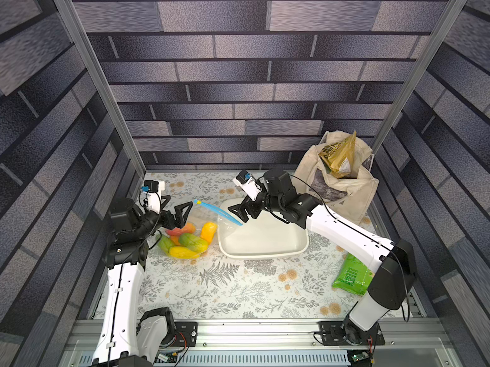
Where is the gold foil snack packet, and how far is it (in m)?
(336, 157), 0.948 m
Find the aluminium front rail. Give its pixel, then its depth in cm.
(267, 335), 77.4 cm
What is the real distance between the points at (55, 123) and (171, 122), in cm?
45.3
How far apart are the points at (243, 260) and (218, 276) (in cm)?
11.4
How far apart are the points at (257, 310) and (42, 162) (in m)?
0.806
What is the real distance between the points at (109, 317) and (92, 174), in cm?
61.1
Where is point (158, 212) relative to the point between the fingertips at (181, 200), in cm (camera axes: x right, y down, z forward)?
-3.9, 3.3, -9.1
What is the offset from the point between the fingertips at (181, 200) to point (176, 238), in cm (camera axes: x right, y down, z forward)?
-6.1, 15.6, 16.5
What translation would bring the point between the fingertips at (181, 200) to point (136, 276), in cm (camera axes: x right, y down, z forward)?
-3.3, 15.7, -24.3
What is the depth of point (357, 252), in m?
0.493
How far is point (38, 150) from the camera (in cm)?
62.1
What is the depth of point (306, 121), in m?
1.054
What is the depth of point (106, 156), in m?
0.954
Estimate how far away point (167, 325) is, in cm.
65.7
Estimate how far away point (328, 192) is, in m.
1.010
